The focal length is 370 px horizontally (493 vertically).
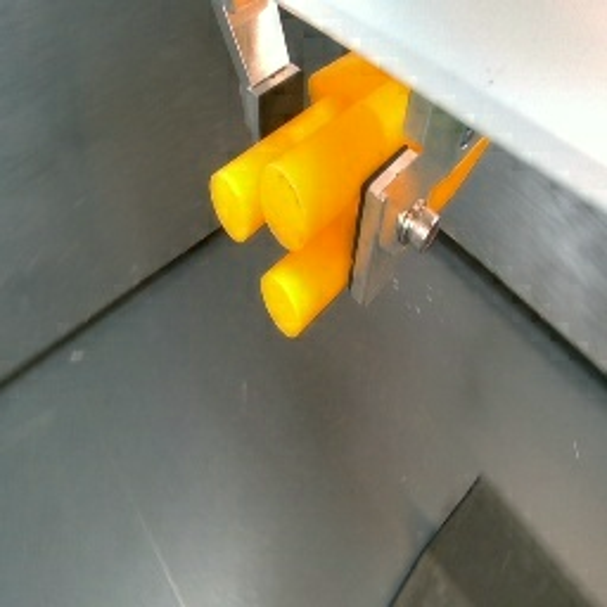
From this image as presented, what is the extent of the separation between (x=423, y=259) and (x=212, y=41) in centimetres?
19.4

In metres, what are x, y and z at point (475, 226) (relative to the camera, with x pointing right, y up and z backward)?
(0.132, 0.044, -0.272)

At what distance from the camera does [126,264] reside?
9.60 inches

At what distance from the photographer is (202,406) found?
221 mm

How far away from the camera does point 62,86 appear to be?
0.22 metres

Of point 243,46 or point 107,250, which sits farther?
point 107,250

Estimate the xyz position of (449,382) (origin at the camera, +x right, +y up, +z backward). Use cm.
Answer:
(9.8, -3.7, -23.6)

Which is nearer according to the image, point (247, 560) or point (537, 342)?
point (247, 560)

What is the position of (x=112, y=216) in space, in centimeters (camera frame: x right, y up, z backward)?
(-11.8, 4.3, -23.7)

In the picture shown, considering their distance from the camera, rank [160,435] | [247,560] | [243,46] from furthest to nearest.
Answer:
[160,435]
[247,560]
[243,46]

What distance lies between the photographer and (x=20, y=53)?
206 mm

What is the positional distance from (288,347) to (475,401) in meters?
0.12

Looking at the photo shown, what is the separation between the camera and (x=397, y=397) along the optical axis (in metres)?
0.23

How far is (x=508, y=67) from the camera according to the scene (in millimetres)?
61

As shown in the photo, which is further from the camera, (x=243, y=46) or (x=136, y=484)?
(x=136, y=484)

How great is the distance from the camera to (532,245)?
254mm

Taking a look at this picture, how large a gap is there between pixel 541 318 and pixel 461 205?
0.267 feet

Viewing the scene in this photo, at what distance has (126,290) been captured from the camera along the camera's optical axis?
0.805ft

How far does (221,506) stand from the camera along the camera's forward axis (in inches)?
7.73

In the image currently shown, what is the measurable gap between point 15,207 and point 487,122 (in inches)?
9.56

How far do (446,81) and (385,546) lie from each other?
0.18 m

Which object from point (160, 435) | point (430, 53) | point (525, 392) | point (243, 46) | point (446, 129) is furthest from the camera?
point (525, 392)

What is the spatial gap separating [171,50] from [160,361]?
0.15m
